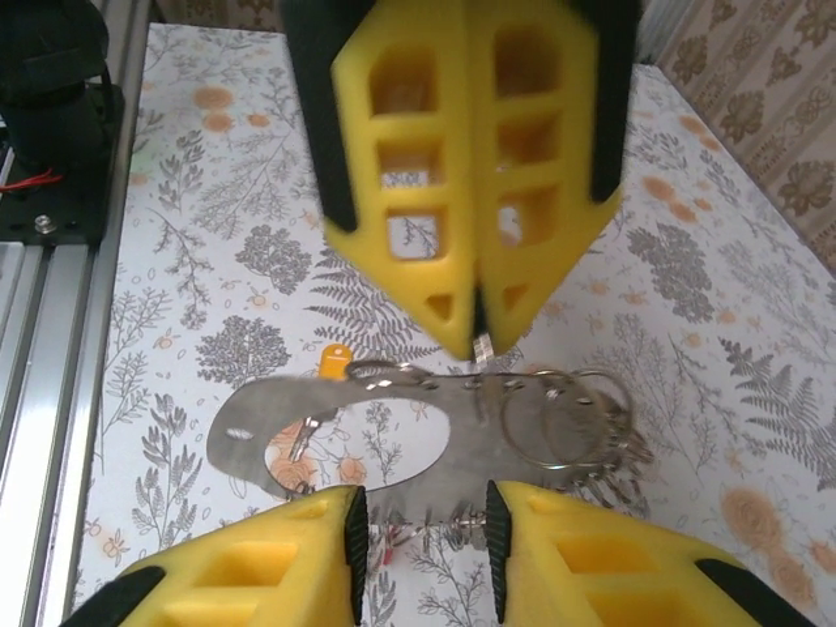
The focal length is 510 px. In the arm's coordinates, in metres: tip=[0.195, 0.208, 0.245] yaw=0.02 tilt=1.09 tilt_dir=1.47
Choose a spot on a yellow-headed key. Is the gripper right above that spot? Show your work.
Yellow-headed key: pixel (332, 359)
Where the gripper would land: below the picture
Error right in the picture ≈ -0.014 m
Error up in the picture ≈ 0.167 m
Picture right, in the arm's axes = (cos(yaw), sin(yaw)) = (cos(0.02), sin(0.02)) = (1.000, 0.020)
Picture up, in the arm's axes = (-sin(yaw), cos(yaw)) = (-0.020, 1.000)
Move = error right * picture right + error up * picture up = -0.014 * (1.000, 0.020) + 0.167 * (-0.020, 1.000) = (-0.017, 0.167) m
Goal = tip + move = (0.195, 0.208) + (-0.017, 0.167) = (0.178, 0.375) m
Distance to move = sqrt((-0.017)^2 + 0.167^2) = 0.168 m
Lined up (within 0.02 m)? 0.168 >= 0.02, so no
